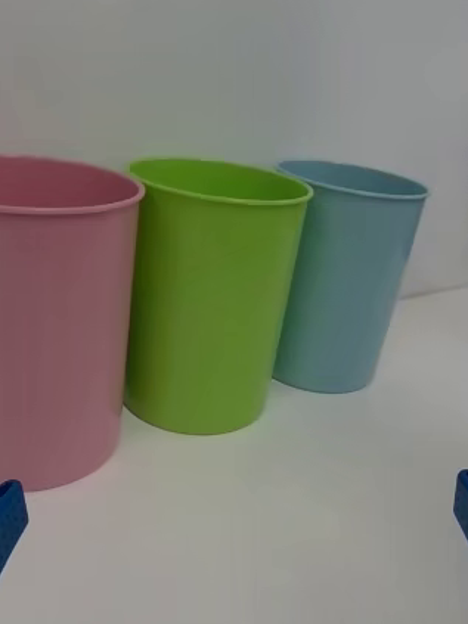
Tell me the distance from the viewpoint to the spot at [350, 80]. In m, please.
0.69
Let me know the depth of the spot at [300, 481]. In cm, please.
49
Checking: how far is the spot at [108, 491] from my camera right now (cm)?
45
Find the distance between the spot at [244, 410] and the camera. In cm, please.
55
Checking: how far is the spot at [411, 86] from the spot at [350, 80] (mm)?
110
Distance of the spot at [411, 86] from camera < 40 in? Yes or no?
yes
